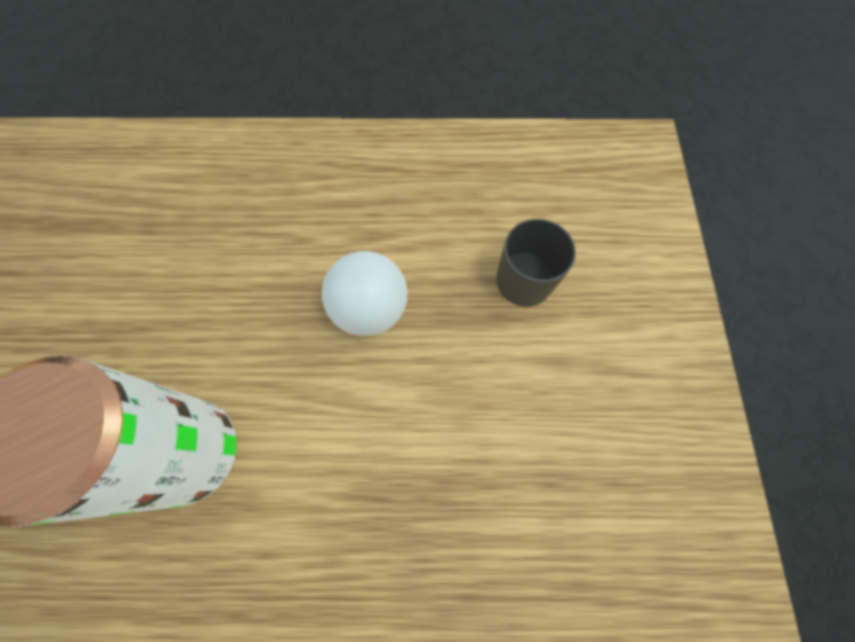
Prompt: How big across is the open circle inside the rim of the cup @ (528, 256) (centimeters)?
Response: 4.4 cm.

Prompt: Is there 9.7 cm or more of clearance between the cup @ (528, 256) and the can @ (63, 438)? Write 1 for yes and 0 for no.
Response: 1

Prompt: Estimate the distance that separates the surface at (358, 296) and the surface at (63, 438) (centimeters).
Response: 15.1 cm.

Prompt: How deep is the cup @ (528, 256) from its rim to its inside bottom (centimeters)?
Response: 4.2 cm.

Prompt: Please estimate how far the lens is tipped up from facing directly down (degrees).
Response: 20°.

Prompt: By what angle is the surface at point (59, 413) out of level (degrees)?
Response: 0°.

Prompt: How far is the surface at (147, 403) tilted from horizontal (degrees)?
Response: 90°.

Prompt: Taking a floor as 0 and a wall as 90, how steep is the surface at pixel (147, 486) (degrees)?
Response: 90°.

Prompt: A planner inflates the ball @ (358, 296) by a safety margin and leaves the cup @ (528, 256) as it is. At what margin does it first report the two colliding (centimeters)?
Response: 6.7 cm.

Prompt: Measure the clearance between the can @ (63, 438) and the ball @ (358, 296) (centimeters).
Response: 9.1 cm.

